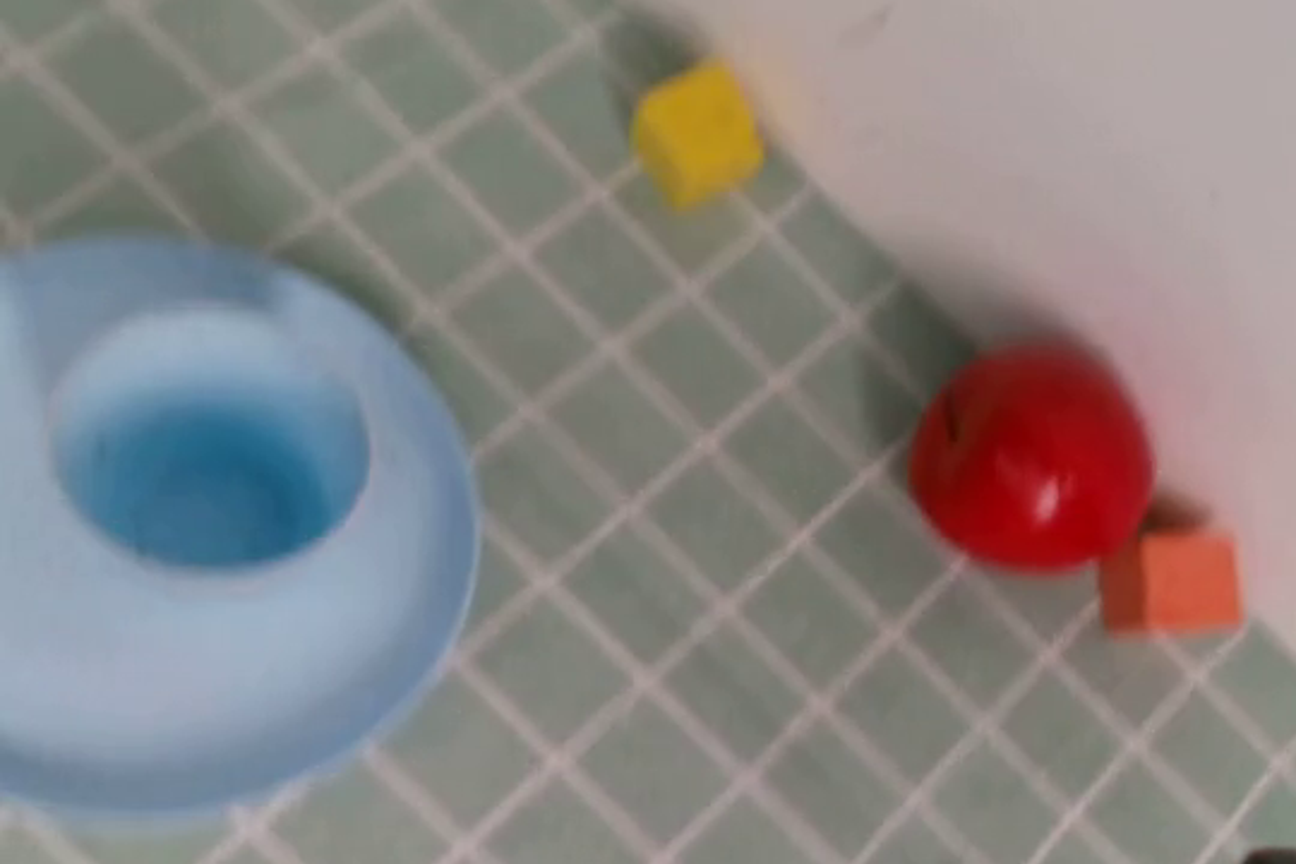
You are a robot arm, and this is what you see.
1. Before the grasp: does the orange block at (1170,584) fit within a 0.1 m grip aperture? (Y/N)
Y.
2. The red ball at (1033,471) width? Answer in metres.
0.079 m.
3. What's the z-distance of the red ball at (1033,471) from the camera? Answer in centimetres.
48.1 cm.
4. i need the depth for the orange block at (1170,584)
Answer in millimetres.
527 mm.
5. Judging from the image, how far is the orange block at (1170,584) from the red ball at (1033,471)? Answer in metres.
0.084 m.
